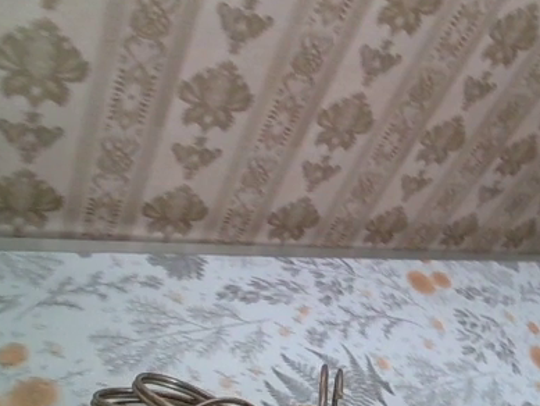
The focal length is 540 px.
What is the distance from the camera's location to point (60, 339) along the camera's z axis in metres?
0.432

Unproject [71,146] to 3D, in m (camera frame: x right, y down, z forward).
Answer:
(-0.169, -0.047, 0.480)

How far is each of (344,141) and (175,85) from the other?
0.632 ft

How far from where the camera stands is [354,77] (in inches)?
20.62

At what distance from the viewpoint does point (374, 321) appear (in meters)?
0.583

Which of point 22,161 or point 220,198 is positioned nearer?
point 22,161

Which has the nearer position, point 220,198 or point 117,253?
point 117,253

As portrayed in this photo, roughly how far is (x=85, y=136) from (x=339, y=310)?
30.5cm

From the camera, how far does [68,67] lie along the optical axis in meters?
0.433

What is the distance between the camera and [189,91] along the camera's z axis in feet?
1.570

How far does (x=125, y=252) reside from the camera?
0.540m

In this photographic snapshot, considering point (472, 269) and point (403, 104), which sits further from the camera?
point (472, 269)

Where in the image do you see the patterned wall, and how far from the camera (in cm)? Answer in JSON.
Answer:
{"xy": [281, 71], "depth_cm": 49.4}

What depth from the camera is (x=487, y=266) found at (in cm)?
76.6

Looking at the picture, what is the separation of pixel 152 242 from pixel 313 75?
0.236 meters

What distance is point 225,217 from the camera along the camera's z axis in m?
0.598

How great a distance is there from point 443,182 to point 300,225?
0.195 m

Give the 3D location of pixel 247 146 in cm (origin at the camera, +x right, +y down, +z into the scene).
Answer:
(-2.1, -5.5, 54.0)
